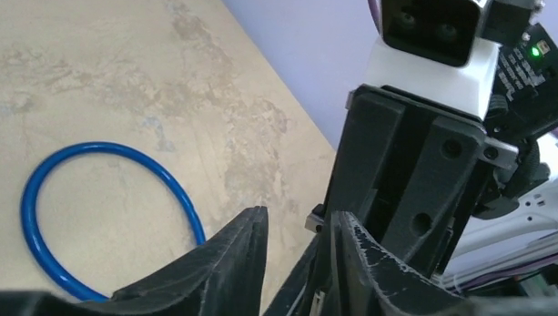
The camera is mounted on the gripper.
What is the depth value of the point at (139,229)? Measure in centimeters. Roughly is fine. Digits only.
45
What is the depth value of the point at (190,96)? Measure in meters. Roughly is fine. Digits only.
0.61
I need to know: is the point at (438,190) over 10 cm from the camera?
yep
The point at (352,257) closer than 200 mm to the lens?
yep
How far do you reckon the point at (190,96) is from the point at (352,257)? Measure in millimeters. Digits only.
546
